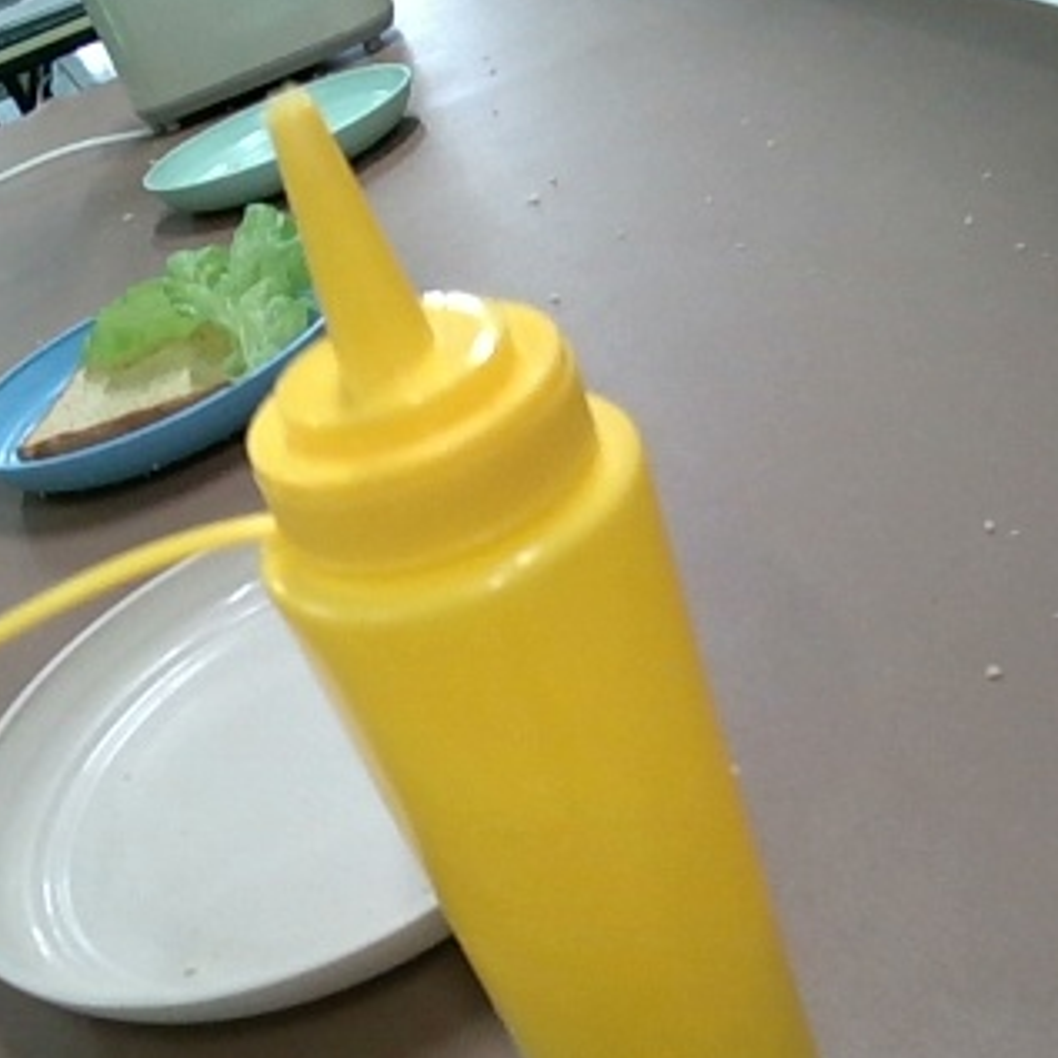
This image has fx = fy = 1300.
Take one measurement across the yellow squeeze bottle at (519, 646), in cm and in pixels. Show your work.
Actual size: about 4.2 cm
Opposite edges: (355, 735), (673, 565)
Size in pixels = sqrt((673 - 355)^2 + (735 - 565)^2) = 361 px
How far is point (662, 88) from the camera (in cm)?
74.9
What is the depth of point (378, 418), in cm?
13.2
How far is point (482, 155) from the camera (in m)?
0.758
